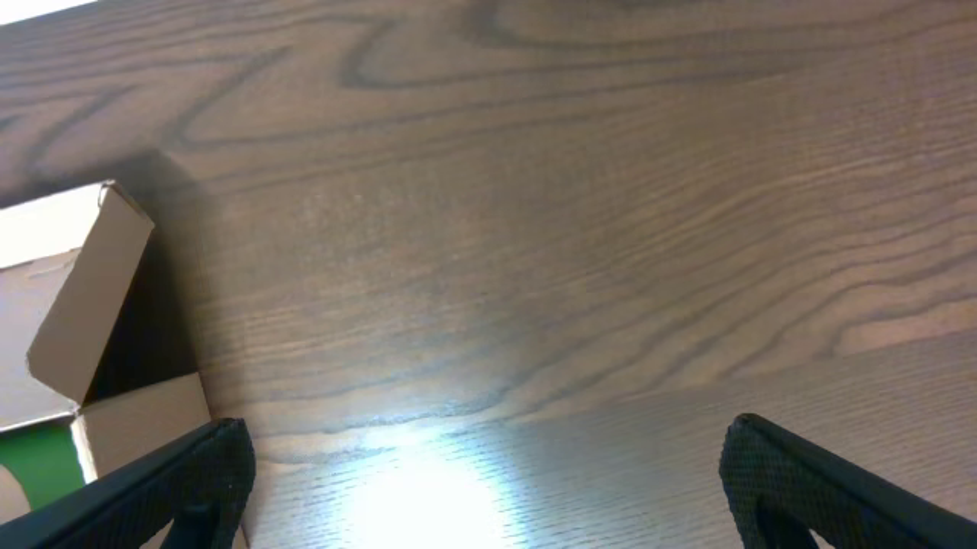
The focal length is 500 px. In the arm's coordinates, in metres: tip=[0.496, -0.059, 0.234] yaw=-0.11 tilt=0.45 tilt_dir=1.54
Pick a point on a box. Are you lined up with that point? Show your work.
Box: pixel (72, 223)
Where the gripper would land: (499, 330)
Gap right in the image: about -0.268 m
Gap up in the image: about 0.069 m
Image right, in the arm's axes = (cos(yaw), sin(yaw)) = (cos(-0.11), sin(-0.11)) = (0.994, -0.110)
Image up, in the arm's axes = (-sin(yaw), cos(yaw)) = (0.110, 0.994)
Move = gap right * image right + gap up * image up = -0.268 * (0.994, -0.110) + 0.069 * (0.110, 0.994) = (-0.259, 0.098) m
Goal = tip + move = (0.496, -0.059) + (-0.259, 0.098) = (0.237, 0.039) m
Distance to move = sqrt((-0.259)^2 + 0.098^2) = 0.277 m
Lined up (within 0.02 m)? 0.277 >= 0.02, so no
